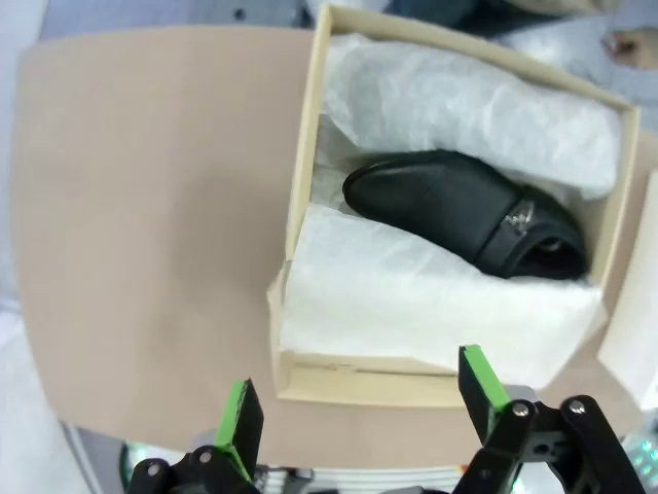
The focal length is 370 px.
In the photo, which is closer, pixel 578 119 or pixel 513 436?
pixel 513 436

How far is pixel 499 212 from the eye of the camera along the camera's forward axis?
12.12 inches

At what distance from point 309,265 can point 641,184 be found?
50.5 cm

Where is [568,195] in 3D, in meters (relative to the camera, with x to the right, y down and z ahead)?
(0.262, -0.082, 0.361)

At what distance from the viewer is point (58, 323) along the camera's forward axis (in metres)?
0.440

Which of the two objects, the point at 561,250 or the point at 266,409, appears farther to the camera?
the point at 266,409

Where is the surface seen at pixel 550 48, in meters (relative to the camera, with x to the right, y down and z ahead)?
(0.848, -0.867, 1.125)

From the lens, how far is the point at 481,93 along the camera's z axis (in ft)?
0.907

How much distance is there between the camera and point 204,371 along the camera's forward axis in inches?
18.51

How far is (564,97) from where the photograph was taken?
273mm

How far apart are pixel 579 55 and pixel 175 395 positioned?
1.760 m

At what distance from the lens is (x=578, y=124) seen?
0.272 meters

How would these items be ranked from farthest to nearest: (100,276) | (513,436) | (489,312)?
(100,276), (489,312), (513,436)

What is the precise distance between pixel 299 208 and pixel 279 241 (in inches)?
4.89

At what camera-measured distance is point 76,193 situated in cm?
38.6

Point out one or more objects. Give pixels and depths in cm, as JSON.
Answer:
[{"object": "shiny black leather shoe", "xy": [452, 211], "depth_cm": 31.8}]

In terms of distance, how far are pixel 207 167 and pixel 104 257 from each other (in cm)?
18.5

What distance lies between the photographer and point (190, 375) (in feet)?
1.548
